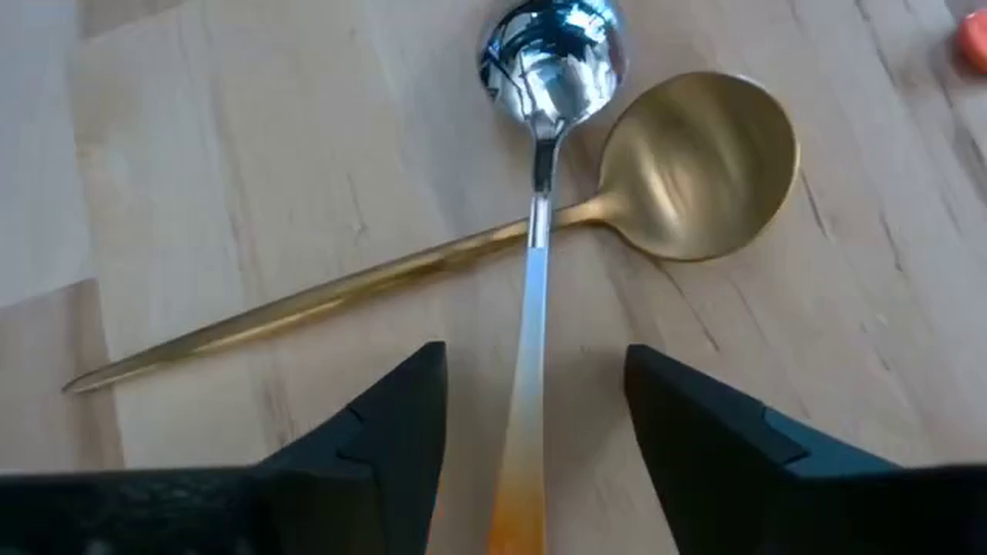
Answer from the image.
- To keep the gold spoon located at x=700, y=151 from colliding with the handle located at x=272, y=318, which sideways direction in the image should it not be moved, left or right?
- left
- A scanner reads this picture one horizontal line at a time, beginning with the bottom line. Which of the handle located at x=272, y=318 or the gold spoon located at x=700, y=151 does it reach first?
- the handle
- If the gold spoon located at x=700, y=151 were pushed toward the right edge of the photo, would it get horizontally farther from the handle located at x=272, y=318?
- yes
